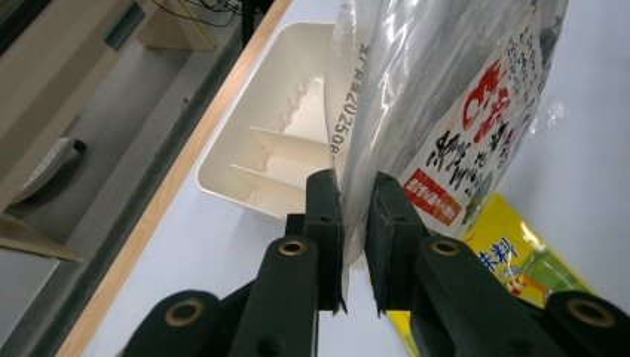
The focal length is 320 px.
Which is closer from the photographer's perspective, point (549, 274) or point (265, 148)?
point (549, 274)

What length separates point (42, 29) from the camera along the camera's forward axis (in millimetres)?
1059

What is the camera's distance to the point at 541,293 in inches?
10.04

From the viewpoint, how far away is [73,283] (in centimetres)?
124.7

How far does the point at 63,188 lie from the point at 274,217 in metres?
1.69

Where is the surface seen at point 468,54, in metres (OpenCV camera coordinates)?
(0.050, -0.040, 0.103)

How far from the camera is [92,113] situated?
1.73 metres

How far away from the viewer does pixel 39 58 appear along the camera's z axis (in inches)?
42.06

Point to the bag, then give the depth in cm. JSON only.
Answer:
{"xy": [447, 112], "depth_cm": 11.5}

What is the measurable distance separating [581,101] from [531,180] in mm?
104

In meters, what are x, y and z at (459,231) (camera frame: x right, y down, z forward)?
(0.083, 0.031, 0.183)

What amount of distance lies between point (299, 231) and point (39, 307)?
1.57m

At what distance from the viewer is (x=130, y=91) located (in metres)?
1.71

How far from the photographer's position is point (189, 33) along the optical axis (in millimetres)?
1571

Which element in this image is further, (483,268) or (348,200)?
(348,200)

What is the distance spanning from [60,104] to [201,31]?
686mm

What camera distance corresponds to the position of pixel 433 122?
0.11m

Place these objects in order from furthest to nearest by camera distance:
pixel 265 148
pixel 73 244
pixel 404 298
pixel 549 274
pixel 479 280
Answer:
1. pixel 73 244
2. pixel 265 148
3. pixel 549 274
4. pixel 404 298
5. pixel 479 280
